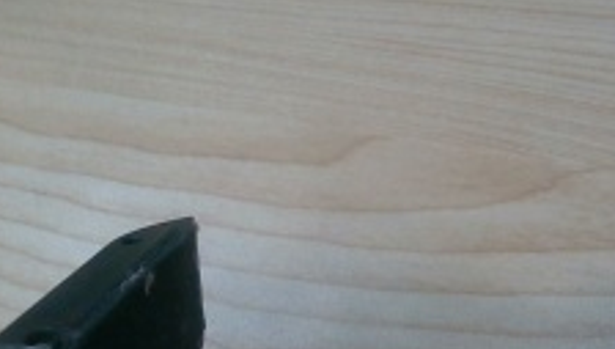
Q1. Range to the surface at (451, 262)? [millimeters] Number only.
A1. 134

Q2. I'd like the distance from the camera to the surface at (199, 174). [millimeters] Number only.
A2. 164

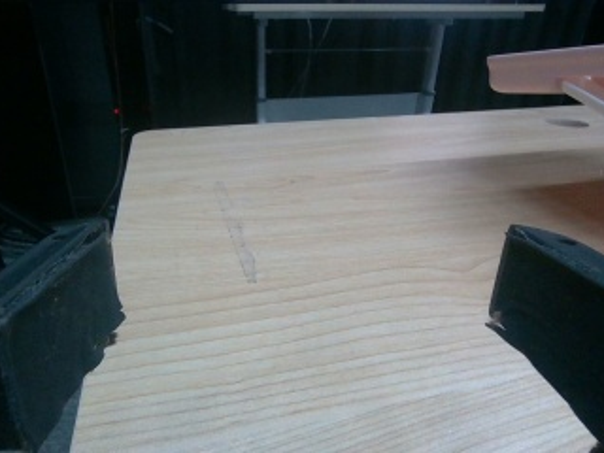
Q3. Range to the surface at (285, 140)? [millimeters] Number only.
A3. 446

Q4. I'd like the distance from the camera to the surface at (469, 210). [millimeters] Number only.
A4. 325

